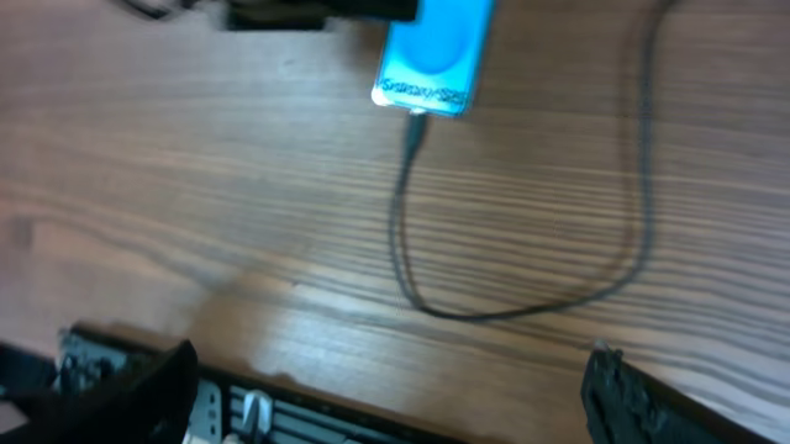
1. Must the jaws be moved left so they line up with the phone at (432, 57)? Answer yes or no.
no
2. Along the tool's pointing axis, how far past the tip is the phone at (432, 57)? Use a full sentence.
The approach-axis offset between the TCP and the phone at (432, 57) is 23.7 centimetres.
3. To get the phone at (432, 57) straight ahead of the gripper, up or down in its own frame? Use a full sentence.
To aim directly at the phone at (432, 57), the end effector must shift, in its own frame, up.
